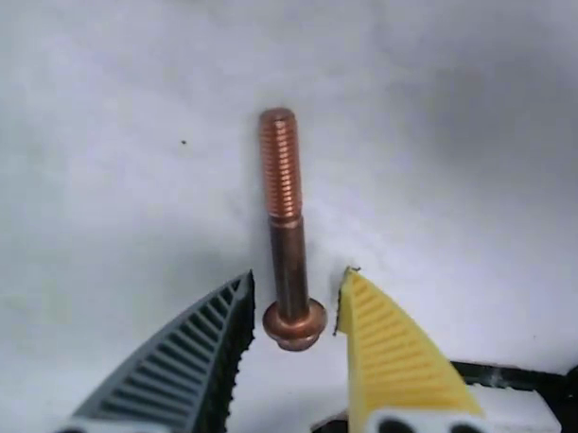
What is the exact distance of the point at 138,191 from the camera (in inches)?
4.39

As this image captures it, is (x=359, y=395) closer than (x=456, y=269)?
Yes

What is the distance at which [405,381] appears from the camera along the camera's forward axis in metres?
0.089

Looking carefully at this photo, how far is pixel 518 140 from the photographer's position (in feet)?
0.380

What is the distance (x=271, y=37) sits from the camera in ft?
0.307

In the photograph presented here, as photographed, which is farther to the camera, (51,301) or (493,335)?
(493,335)

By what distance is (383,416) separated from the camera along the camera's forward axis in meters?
0.078

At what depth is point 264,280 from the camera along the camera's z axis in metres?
0.135

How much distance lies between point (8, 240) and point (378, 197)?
103mm

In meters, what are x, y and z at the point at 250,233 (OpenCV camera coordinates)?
(-0.011, 0.005, 0.124)

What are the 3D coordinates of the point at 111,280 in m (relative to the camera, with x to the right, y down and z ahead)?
(-0.053, 0.019, 0.128)

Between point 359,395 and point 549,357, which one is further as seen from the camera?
point 549,357

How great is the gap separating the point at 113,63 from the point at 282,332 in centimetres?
8.8

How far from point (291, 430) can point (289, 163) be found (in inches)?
5.33

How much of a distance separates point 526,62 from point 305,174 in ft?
0.193

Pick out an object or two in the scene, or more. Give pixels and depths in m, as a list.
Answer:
- copper threaded bolt [286,219]: 0.115 m

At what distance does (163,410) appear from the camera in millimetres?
80

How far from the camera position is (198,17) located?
0.089 metres
